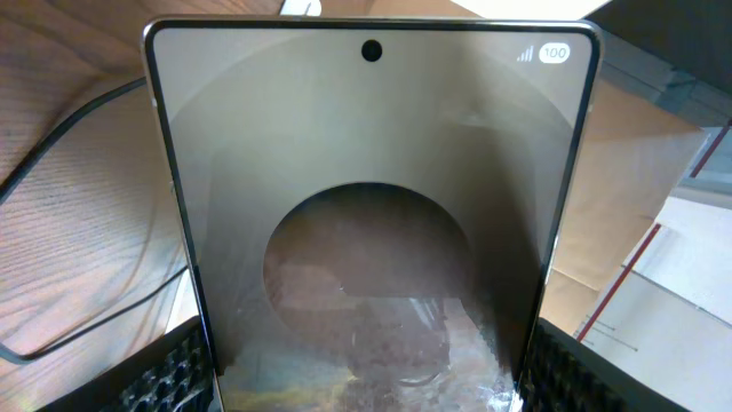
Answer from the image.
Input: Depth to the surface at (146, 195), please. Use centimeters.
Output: 33.9 cm from the camera.
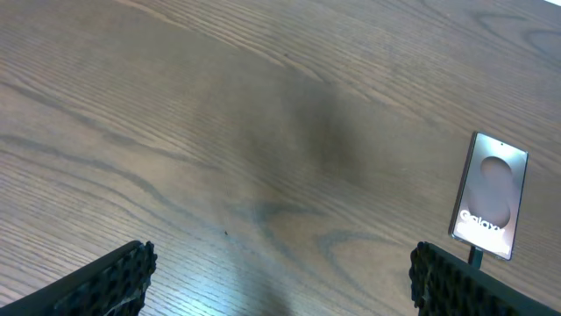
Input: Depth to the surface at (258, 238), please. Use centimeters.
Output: 34.3 cm from the camera.
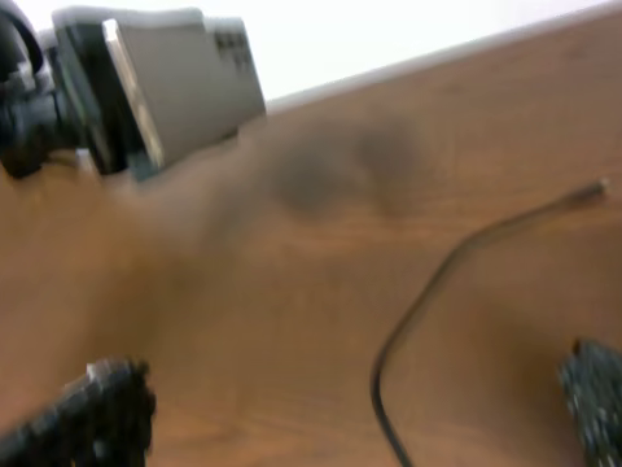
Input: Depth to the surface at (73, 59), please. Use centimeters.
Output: 28.4 cm from the camera.
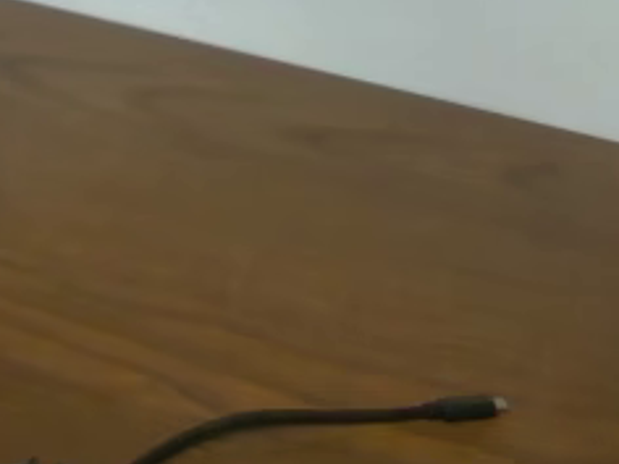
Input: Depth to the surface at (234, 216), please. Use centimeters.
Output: 44.8 cm from the camera.
